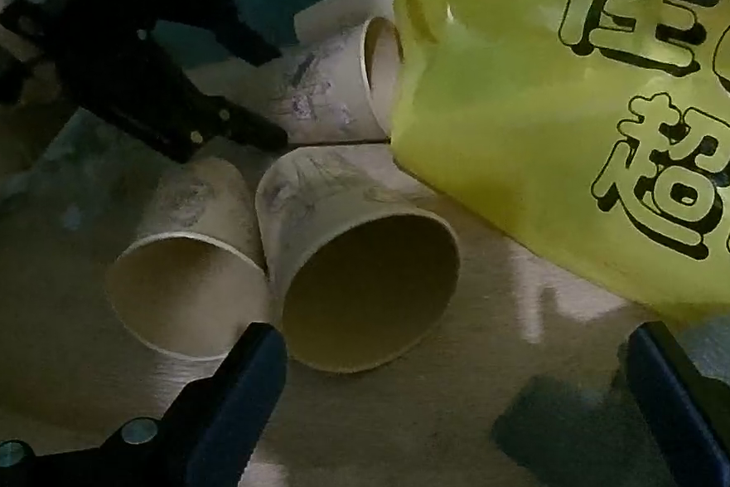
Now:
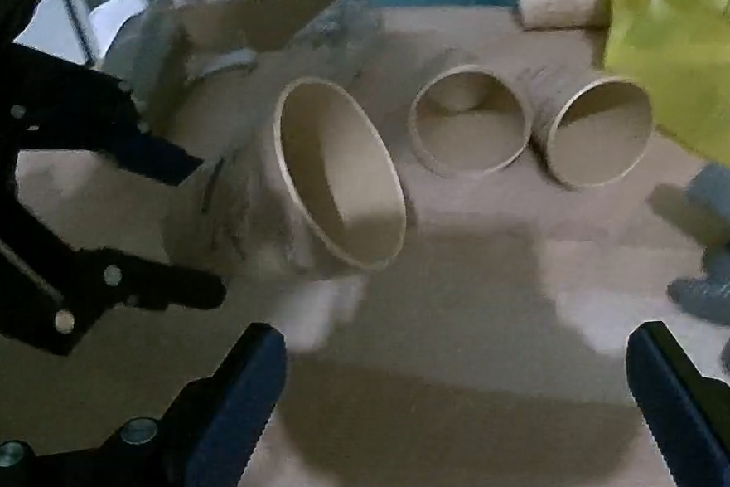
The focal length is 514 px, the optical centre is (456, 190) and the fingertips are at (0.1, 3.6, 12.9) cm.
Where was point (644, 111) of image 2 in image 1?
[433, 251]
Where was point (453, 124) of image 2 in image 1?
[180, 289]
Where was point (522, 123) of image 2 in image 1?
[267, 280]
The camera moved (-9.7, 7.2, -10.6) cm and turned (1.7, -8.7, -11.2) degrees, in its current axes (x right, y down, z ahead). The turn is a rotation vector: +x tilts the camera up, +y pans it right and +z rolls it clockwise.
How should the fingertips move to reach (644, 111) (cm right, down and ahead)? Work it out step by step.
Match in image 1: (433, 251)
Lens distortion: small
With the camera's turn undone = (433, 251) rotated by (-1.7, 8.7, 11.2) degrees = (498, 269)
Parallax in y = 269 - 111 = 158 px
Pixels from centre = 269 - 190 = 79 px
Depth = (focal length × move down - pixels from centre × move ahead) / parallax = (514 × 7.2 - 79 × (-10.6)) / 158 = (3700.8 - (-837.4)) / 158 = 4538.2 / 158 = 28.7 cm
Right of the camera ≈ 11.1 cm
Down from the camera ≈ -4.7 cm
From the fingertips = (right, down, depth) - fingertips = (11.1, -4.7, 28.7) - (0.1, 3.6, 12.9) = (11.0, -8.3, 15.8) cm
Between the fingers? no
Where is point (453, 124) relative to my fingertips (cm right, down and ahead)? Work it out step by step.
Match in image 1: (180, 289)
Lens distortion: too large to triangulate
Depth ≈ 35.8 cm
Right of the camera = (x - centre x) × depth / focal length = (453 - 456) × 35.8 / 514 = -0.2 cm
Down from the camera = (y - centre y) × depth / focal length = (124 - 190) × 35.8 / 514 = -4.6 cm
From the fingertips = (right, down, depth) - fingertips = (-0.2, -4.6, 35.8) - (0.1, 3.6, 12.9) = (-0.3, -8.2, 22.9) cm
Between the fingers? no
